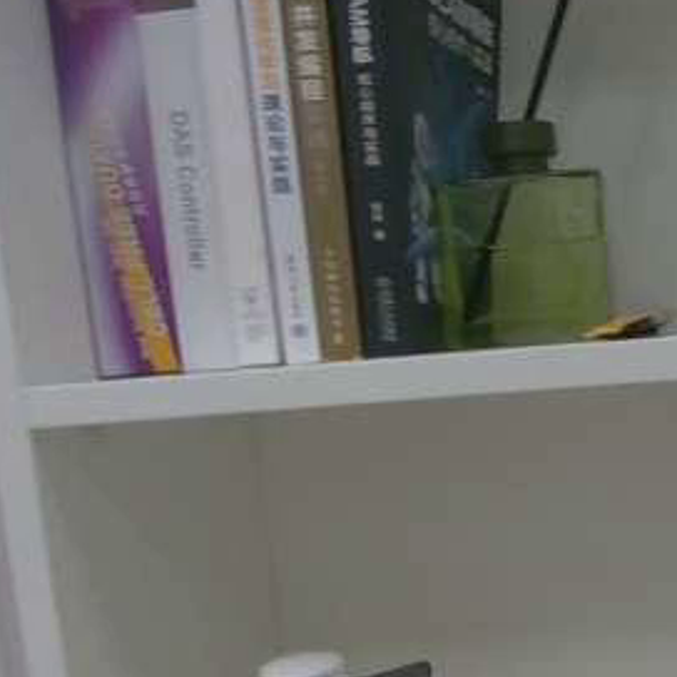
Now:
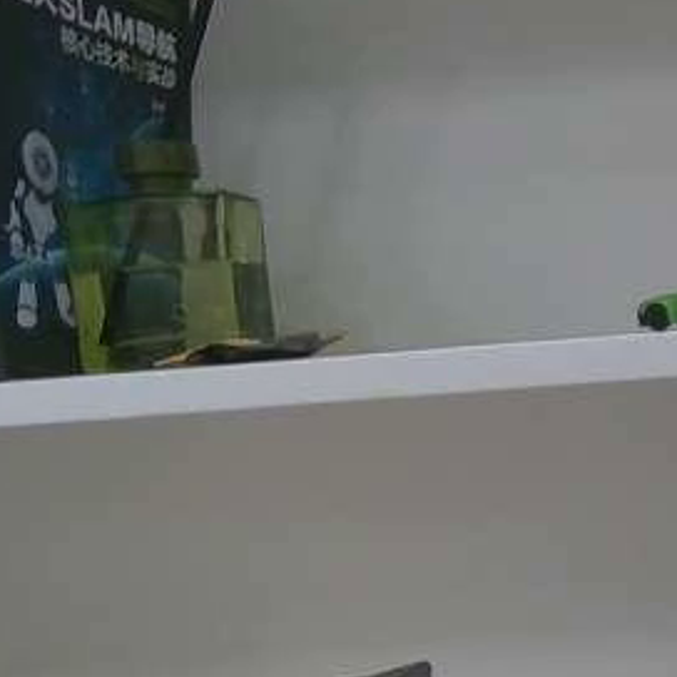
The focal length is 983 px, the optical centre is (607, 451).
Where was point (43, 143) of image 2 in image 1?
[423, 123]
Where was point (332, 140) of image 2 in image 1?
[636, 123]
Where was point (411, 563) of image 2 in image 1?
out of view
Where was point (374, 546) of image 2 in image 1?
[665, 525]
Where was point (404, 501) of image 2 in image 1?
out of view
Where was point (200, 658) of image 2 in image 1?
[487, 635]
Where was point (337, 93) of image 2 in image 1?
[642, 77]
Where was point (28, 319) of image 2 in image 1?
[422, 295]
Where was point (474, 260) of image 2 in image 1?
out of view
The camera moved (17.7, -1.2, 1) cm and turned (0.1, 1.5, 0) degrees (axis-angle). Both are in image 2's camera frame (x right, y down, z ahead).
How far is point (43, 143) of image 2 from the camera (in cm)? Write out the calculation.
In image 1: (423, 123)
Lens distortion: small
Without the rotation = (423, 123) rotated by (-0.1, -1.5, 0) degrees = (396, 123)
Parallax in x = 396 - 43 = 353 px
Pixels from centre = 396 - 607 = -211 px
Depth = (focal length * move right - pixels from centre * move ahead) / parallax = (983 * 17.7 - (-211) * 1) / 353 = (17399.1 - (-211)) / 353 = 17610.1 / 353 = 49.9 cm
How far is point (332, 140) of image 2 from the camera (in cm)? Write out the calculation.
In image 1: (636, 123)
Lens distortion: small
Without the rotation = (636, 123) rotated by (-0.1, -1.5, 0) degrees = (610, 125)
Parallax in x = 610 - 332 = 278 px
Pixels from centre = 610 - 607 = 3 px
Depth = (focal length * move right - pixels from centre * move ahead) / parallax = (983 * 17.7 - 3 * 1) / 278 = (17399.1 - 3) / 278 = 17396.1 / 278 = 62.6 cm
